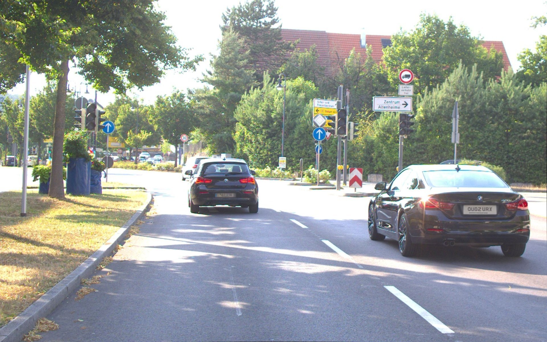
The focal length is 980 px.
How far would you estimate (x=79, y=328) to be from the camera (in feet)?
28.3

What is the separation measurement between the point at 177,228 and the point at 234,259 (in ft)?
19.3

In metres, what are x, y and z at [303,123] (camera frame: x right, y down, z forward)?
(2.19, -3.04, 67.52)

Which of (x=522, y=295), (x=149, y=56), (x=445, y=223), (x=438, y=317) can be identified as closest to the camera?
(x=438, y=317)

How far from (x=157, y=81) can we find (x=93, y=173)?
14.1 ft

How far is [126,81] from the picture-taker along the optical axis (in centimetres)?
3026

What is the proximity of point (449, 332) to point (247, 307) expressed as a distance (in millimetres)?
2158

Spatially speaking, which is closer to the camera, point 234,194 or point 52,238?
point 52,238

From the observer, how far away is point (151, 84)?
29265 millimetres

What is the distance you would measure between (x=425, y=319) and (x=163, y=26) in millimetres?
19159

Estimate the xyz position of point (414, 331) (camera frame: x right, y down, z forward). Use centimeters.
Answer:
(126, 143, 860)

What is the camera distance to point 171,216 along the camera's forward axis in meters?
24.0

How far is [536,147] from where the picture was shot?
56.0 meters

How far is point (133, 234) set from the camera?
58.3 feet

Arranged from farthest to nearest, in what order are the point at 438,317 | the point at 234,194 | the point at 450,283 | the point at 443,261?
the point at 234,194 → the point at 443,261 → the point at 450,283 → the point at 438,317

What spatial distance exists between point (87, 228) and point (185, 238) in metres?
1.84

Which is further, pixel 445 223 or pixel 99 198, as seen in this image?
pixel 99 198

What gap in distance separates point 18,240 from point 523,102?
44.8 metres

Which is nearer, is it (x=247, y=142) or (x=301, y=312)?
(x=301, y=312)

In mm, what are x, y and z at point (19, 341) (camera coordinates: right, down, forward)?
(-1955, 1336, 7560)

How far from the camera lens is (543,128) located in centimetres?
5617

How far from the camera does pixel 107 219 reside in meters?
20.8

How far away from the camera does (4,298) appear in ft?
31.6
